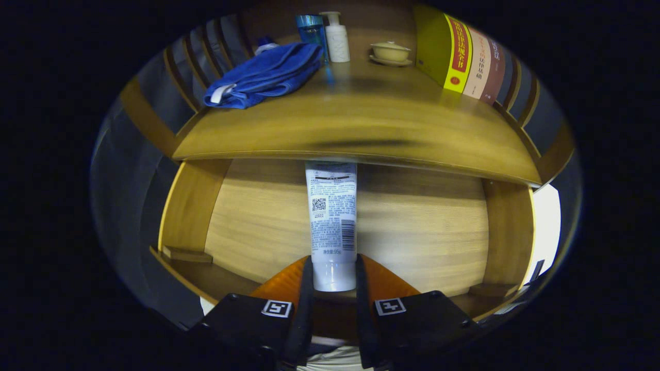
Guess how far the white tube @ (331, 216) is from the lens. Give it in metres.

0.135 m.

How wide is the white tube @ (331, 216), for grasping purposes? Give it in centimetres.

3.7 cm.

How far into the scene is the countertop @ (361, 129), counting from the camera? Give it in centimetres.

14.4 cm.

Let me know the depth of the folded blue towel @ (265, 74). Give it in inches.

6.0 in.

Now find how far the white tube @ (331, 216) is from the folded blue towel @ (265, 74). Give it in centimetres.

21.8 cm.

